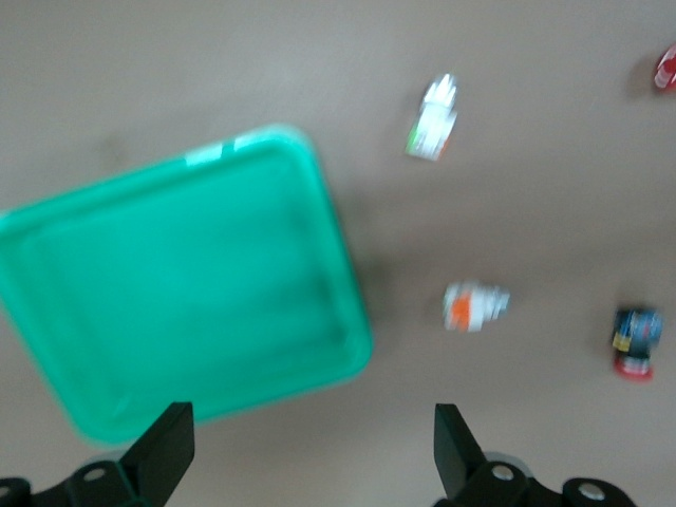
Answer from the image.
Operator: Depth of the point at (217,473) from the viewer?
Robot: Maybe 50.3 centimetres.
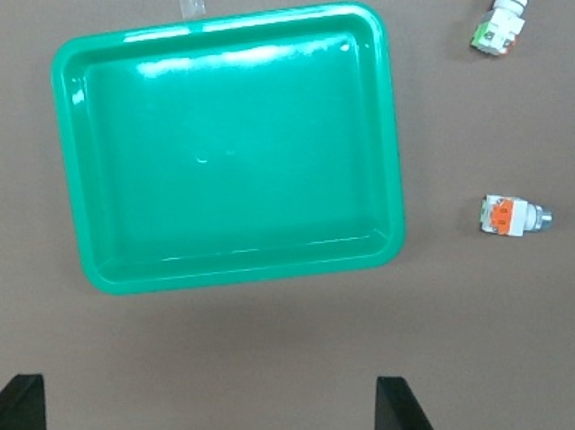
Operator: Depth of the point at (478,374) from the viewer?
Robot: Maybe 64.7 centimetres.
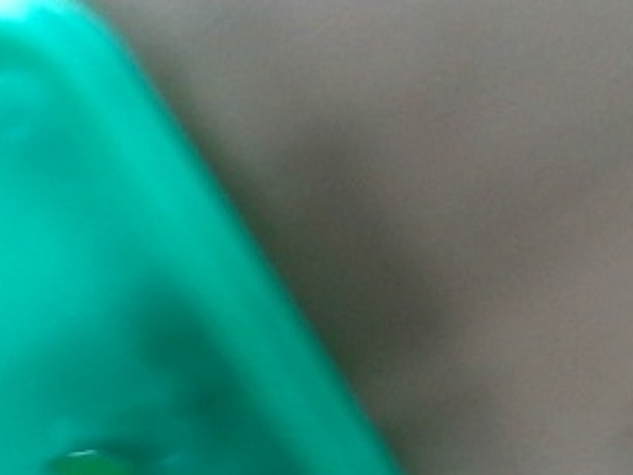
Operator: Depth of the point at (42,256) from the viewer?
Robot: Maybe 24.4 centimetres.
